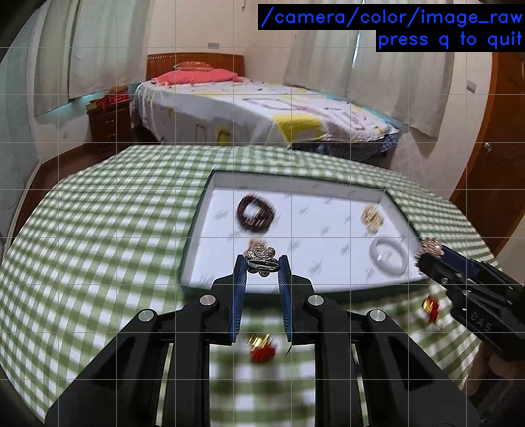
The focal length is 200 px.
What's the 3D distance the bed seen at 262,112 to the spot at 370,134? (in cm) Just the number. 79.7
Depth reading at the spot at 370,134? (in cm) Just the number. 101.1
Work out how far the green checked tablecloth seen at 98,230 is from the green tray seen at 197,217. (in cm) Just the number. 16.2
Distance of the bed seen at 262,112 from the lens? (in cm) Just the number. 55.7
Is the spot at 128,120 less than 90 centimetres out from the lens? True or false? false
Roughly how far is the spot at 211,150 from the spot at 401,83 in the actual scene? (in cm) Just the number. 160.6
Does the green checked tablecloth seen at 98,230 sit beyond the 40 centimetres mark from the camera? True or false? false
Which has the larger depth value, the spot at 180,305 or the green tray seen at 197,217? green tray seen at 197,217
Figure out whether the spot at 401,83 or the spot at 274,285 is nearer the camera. spot at 274,285
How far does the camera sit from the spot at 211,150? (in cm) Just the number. 43.7
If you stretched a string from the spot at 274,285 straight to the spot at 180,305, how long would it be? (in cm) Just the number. 10.0
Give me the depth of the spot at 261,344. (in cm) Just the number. 14.7
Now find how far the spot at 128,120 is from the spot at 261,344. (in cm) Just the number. 212.5
